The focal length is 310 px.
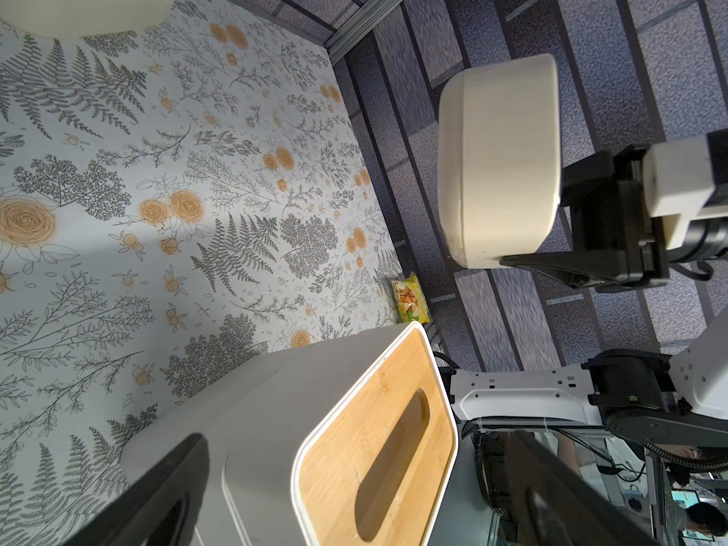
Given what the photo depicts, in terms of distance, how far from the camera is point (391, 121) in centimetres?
79.4

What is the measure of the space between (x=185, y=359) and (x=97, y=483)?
4.58 inches

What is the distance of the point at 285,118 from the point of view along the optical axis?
57.0 cm

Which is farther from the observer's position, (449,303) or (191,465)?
(449,303)

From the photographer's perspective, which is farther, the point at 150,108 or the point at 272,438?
the point at 150,108

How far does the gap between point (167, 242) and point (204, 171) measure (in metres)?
0.114

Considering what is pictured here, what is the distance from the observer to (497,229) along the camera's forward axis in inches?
8.24

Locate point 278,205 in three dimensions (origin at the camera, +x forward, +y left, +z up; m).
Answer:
(0.502, 0.141, 0.105)

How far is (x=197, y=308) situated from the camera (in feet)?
1.174

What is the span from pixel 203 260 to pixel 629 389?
559mm

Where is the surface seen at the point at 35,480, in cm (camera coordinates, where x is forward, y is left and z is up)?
(22.9, 25.4, -15.0)

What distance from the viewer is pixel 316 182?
598 millimetres

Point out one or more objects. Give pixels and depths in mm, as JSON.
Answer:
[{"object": "cream container", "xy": [498, 160], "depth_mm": 193}, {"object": "light wood slotted lid", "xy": [377, 448], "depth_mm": 197}]

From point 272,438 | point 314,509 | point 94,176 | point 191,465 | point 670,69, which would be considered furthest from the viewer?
point 670,69

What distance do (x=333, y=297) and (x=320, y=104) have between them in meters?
0.409

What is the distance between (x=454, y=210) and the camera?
212mm

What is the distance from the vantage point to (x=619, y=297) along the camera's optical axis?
653 mm

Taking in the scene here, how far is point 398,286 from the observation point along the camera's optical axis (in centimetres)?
70.7
